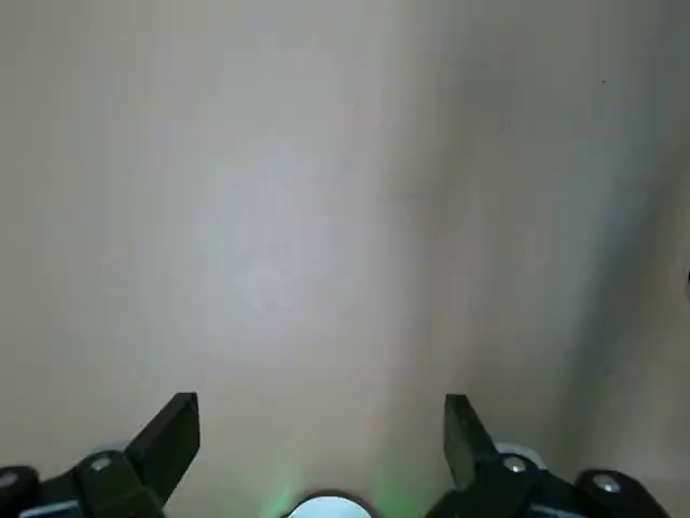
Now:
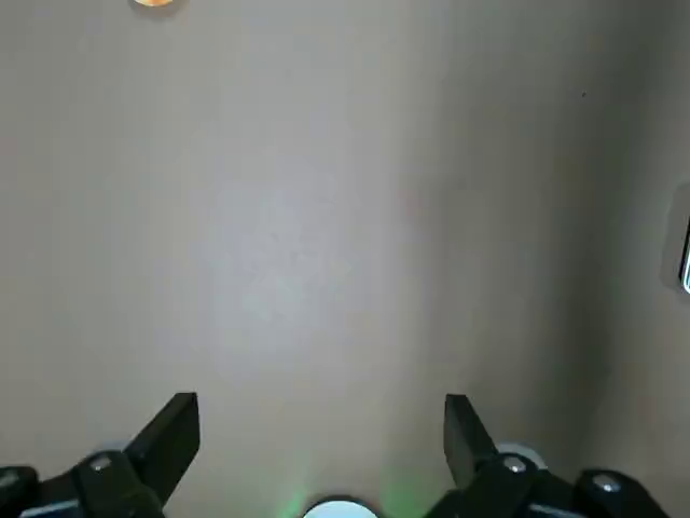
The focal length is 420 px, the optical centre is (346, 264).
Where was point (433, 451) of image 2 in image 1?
[428, 449]
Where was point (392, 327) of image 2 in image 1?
[391, 323]
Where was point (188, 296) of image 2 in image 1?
[178, 285]
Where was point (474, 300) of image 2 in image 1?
[477, 297]
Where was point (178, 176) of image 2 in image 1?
[169, 158]
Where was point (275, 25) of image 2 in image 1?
out of view
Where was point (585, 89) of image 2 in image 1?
[604, 80]
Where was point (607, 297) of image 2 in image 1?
[613, 298]
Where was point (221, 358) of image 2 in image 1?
[212, 350]
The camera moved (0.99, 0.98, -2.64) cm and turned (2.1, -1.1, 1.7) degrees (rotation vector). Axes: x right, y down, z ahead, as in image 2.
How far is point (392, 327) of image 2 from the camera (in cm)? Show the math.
Match in image 1: (391, 323)
Lens distortion: small
Corrected for the turn = (391, 323) rotated by (-2.1, 1.1, -1.7) degrees = (401, 337)
Disparity in y = 337 - 327 = 10 px
Pixels from centre = 337 - 264 = 73 px
Depth = (focal length * move down - pixels from centre * move ahead) / disparity = (420 * 0.98 - 73 * (-2.64)) / 10 = (411.6 - (-192.72)) / 10 = 604.32 / 10 = 60.4 cm
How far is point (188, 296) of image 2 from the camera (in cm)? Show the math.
Match in image 1: (178, 285)
Lens distortion: small
Corrected for the turn = (178, 285) rotated by (-2.1, 1.1, -1.7) degrees = (188, 305)
Disparity in y = 305 - 296 = 9 px, too small to triangulate
Depth by eye: about 61.3 cm
